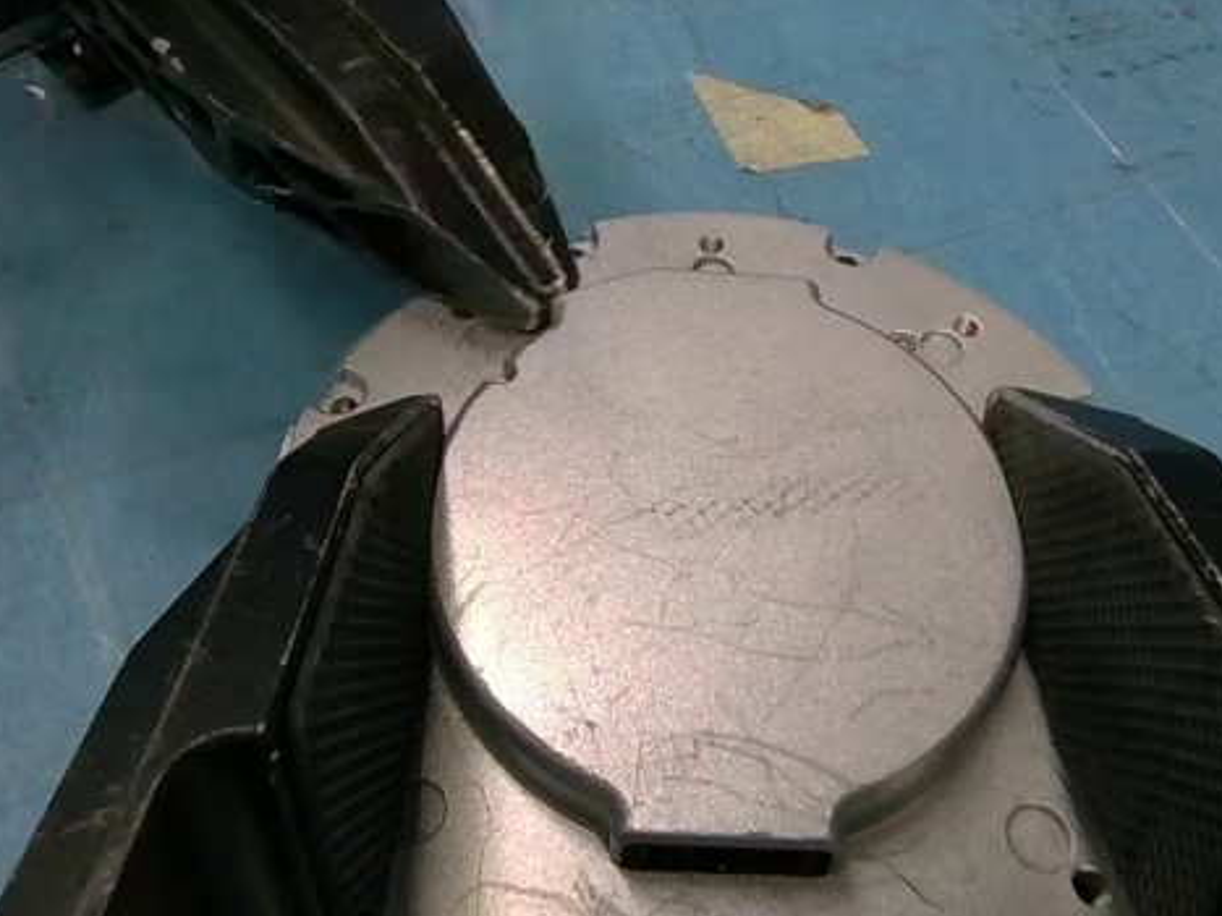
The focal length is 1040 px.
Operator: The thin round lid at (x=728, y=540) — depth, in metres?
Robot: 0.09 m, roughly.
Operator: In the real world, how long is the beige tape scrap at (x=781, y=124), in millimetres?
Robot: I'd guess 30 mm.
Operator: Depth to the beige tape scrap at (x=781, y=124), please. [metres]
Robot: Depth: 0.20 m.
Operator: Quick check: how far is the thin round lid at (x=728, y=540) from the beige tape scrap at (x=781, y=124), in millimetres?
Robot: About 120 mm, straight-line.
